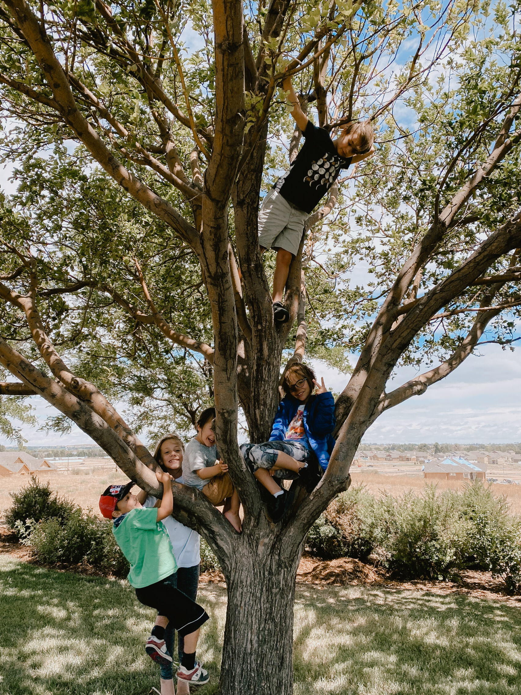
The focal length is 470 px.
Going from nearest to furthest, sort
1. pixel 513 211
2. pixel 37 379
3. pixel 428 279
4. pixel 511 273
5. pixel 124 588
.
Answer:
pixel 37 379 < pixel 511 273 < pixel 513 211 < pixel 428 279 < pixel 124 588

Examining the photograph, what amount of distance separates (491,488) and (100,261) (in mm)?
10337

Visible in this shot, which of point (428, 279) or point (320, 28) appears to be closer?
point (320, 28)

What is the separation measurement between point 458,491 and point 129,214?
9755 millimetres

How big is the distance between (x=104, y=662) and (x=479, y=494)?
29.6 feet

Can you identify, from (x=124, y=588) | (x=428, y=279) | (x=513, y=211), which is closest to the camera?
(x=513, y=211)

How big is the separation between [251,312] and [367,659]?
4.19m

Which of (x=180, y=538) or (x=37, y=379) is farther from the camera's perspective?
(x=180, y=538)

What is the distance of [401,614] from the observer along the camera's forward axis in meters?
7.29

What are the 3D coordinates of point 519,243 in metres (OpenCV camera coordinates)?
(1.75, -0.70, 3.20)

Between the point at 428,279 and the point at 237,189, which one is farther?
the point at 428,279

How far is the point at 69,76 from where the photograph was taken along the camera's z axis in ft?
12.1

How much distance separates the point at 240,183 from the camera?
10.8ft

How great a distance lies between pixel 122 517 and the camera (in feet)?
11.9

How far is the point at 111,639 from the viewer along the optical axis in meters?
5.52

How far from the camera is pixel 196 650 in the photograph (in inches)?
168

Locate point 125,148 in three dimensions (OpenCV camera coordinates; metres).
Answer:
(-1.36, -2.00, 4.72)

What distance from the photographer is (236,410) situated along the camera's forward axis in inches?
128

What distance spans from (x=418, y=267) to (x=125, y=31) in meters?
3.01

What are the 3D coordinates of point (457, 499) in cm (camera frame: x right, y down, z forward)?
(457, 353, 1082)

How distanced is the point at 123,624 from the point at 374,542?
6751 mm

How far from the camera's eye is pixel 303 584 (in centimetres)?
993

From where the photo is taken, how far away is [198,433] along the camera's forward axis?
423 cm
